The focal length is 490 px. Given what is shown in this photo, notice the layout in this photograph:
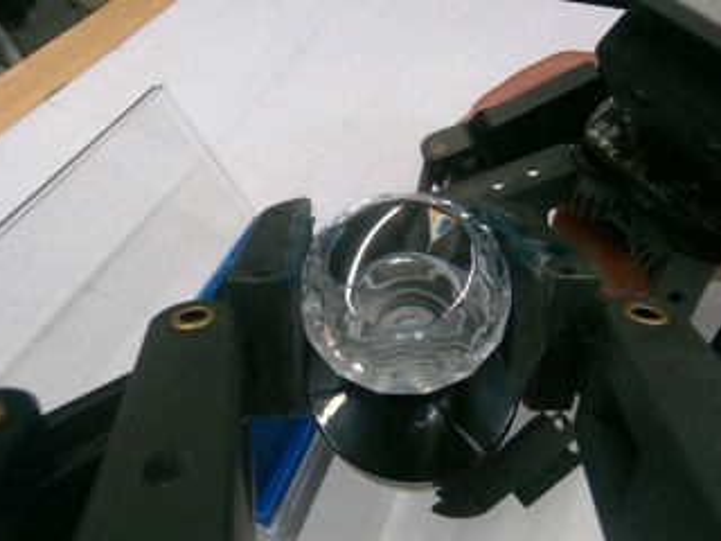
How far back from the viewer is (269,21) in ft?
1.400

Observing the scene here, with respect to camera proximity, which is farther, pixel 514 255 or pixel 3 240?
pixel 3 240

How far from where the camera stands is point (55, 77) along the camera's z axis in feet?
1.372

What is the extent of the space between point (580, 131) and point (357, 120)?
217 mm

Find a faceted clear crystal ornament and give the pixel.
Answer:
[404, 327]

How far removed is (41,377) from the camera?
0.784 ft

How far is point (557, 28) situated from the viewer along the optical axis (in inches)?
15.87

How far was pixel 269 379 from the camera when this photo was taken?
0.279ft

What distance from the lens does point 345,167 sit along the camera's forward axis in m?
0.316

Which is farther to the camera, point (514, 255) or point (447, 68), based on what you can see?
point (447, 68)

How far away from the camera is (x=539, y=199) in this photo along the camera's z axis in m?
0.140

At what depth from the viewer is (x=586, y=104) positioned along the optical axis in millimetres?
140

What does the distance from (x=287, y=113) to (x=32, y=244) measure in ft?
0.677

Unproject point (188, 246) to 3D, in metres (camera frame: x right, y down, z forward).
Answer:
(-0.099, -0.014, 0.283)

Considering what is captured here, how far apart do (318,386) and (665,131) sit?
0.332 feet

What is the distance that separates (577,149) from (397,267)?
0.077 meters

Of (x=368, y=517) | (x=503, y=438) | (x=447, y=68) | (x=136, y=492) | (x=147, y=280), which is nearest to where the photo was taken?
(x=136, y=492)

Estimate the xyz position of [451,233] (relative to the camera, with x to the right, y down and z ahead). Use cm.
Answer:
(1.7, -0.7, 9.3)
